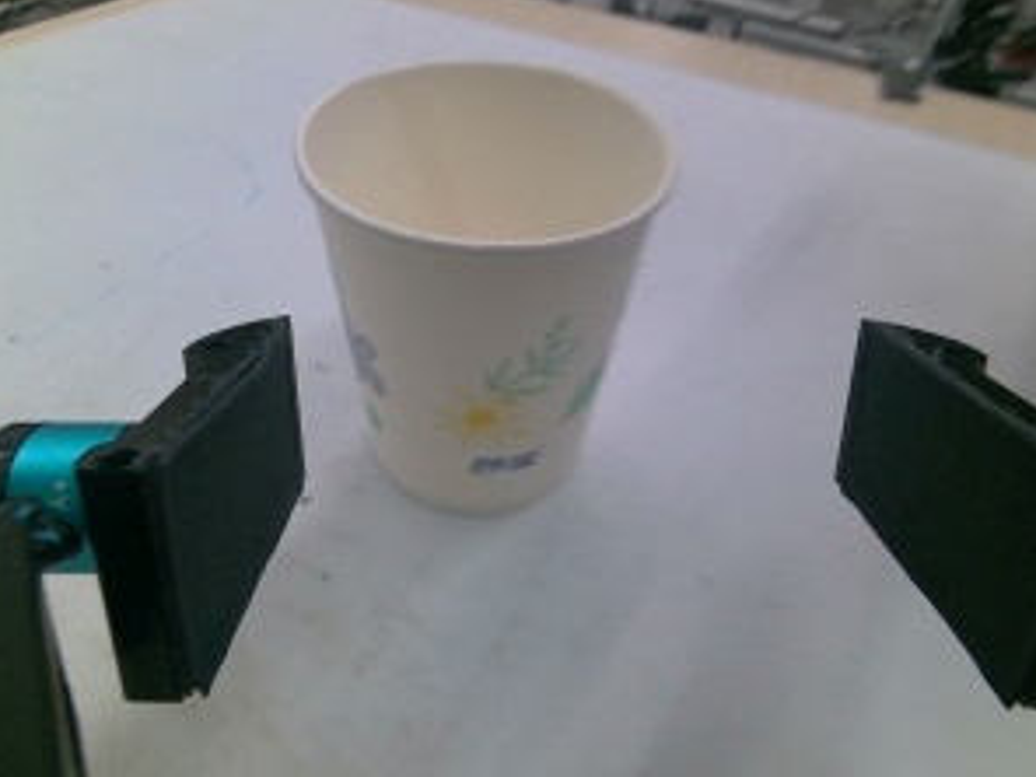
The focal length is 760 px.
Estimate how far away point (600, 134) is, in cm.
15.9
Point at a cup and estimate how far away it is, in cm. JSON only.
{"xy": [484, 169], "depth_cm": 17.2}
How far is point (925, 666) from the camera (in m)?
0.153
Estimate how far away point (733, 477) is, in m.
0.188
